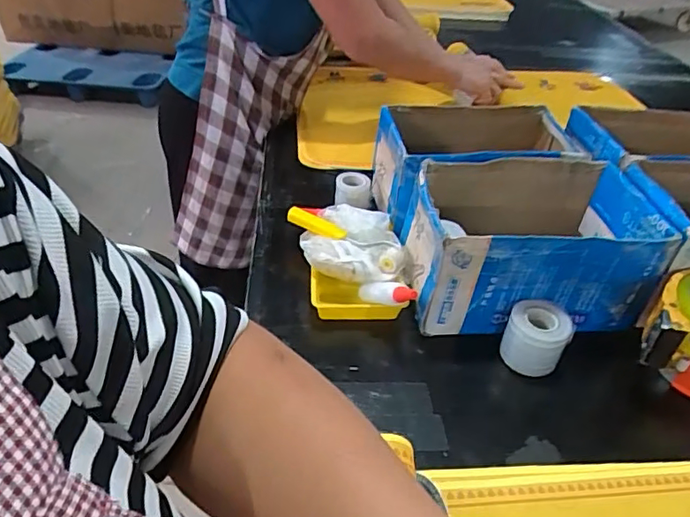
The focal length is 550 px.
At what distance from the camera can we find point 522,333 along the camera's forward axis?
0.617 m

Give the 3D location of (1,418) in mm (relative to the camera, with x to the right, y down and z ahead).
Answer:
(-102, 48, 164)

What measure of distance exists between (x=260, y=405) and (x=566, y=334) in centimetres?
41.9

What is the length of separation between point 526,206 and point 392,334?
10.84 inches

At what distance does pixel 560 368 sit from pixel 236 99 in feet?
2.278

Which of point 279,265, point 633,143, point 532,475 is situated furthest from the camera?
point 633,143

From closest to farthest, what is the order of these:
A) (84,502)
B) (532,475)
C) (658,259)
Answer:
(84,502), (532,475), (658,259)

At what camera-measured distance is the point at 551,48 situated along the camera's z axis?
1606 millimetres

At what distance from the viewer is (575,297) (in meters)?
0.646

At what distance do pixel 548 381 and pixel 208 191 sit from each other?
72.6cm

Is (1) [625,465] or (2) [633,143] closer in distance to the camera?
(1) [625,465]

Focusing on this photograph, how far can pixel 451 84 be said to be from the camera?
3.653 feet

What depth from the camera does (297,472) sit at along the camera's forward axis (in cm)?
27.8

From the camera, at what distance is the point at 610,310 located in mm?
661

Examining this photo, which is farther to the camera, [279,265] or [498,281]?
[279,265]

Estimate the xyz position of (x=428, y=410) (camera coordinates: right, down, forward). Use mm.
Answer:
(90, 164, 591)

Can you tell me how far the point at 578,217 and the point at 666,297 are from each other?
0.225 meters

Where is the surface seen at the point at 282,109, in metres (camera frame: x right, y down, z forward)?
(-0.117, -0.281, 1.037)

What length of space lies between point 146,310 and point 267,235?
0.523 m

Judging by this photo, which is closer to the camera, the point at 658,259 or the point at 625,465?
the point at 625,465

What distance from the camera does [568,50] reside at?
156.1 centimetres

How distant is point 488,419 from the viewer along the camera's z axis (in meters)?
0.627

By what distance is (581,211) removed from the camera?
78.2 cm
